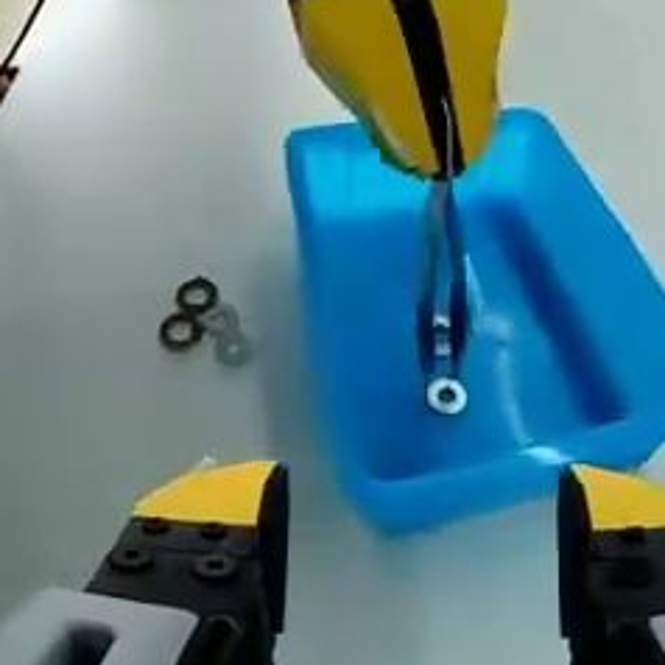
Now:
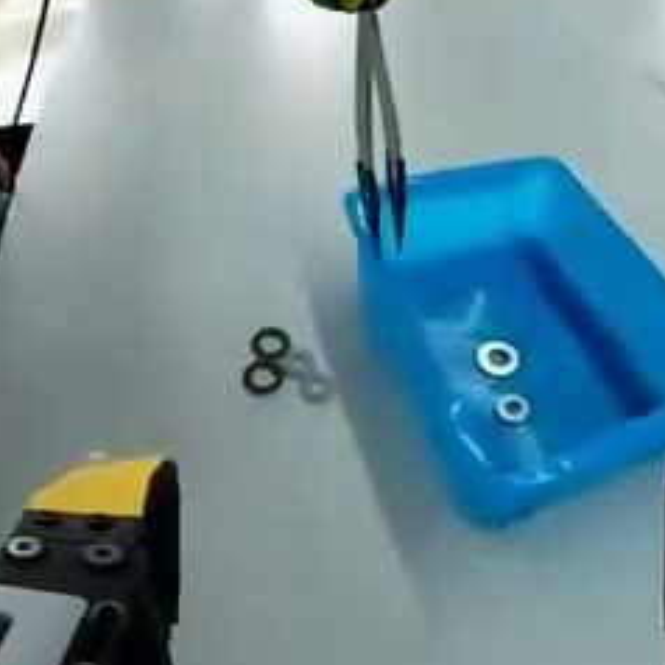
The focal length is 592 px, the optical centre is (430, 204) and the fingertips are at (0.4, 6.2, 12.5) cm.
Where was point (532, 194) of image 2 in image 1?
[513, 151]
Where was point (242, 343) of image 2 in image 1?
[167, 293]
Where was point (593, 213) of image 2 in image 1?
[578, 182]
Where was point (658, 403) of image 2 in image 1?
[624, 412]
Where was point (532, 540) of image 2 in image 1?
[444, 554]
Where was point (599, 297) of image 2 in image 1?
[575, 280]
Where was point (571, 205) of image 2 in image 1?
[554, 169]
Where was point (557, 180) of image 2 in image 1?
[541, 138]
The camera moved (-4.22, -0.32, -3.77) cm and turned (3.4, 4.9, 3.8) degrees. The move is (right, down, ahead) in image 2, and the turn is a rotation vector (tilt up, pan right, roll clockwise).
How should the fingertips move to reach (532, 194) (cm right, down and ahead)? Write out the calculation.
Match in image 1: (513, 151)
Lens distortion: small
With the camera's turn undone = (513, 151) rotated by (-3.4, -4.9, -3.8) degrees = (459, 183)
Shift in x = 459 - 532 = -73 px
Pixels from centre = 459 - 430 = 29 px
Depth = (focal length × move right - pixels from centre × move ahead) / shift = (592 × (-4.22) - 29 × (-3.77)) / (-73) = (-2498.24 - (-109.33)) / (-73) = -2388.91 / (-73) = 32.7 cm
Right of the camera = (x - centre x) × depth / focal length = (532 - 430) × 32.7 / 592 = 5.6 cm
Down from the camera = (y - centre y) × depth / focal length = (194 - 204) × 32.7 / 592 = -0.6 cm
From the fingertips = (right, down, depth) - fingertips = (5.6, -0.6, 32.7) - (0.4, 6.2, 12.5) = (5.2, -6.8, 20.2) cm
Between the fingers? no
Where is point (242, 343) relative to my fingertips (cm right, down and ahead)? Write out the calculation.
Match in image 1: (167, 293)
Lens distortion: significant, but it mostly cancels in the depth
With the camera's turn undone = (167, 293) rotated by (-3.4, -4.9, -3.8) degrees = (108, 354)
Shift in x = 108 - 242 = -134 px
Pixels from centre = 108 - 430 = -322 px
Depth = (focal length × move right - pixels from centre × move ahead) / shift = (592 × (-4.22) - (-322) × (-3.77)) / (-134) = (-2498.24 - 1213.94) / (-134) = -3712.18 / (-134) = 27.7 cm
Right of the camera ≈ -9.3 cm
Down from the camera ≈ 6.9 cm
From the fingertips = (right, down, depth) - fingertips = (-9.3, 6.9, 27.7) - (0.4, 6.2, 12.5) = (-9.7, 0.7, 15.2) cm
Between the fingers? no
